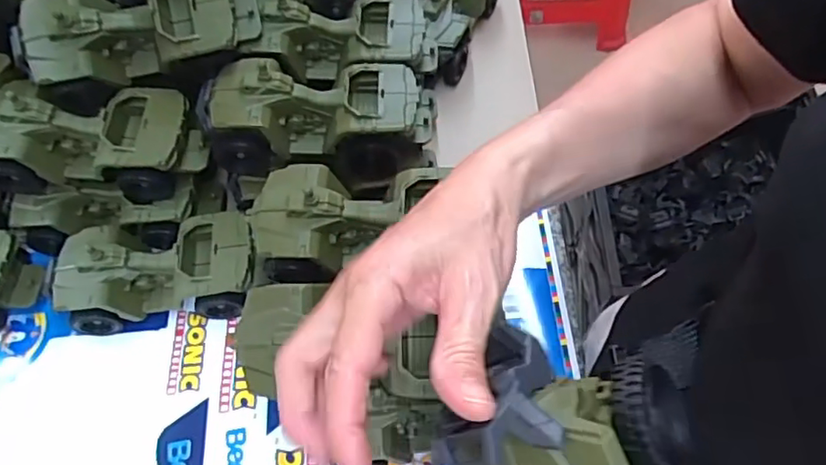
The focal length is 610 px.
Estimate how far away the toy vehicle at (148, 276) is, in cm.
54.5
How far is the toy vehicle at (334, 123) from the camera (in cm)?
53.1
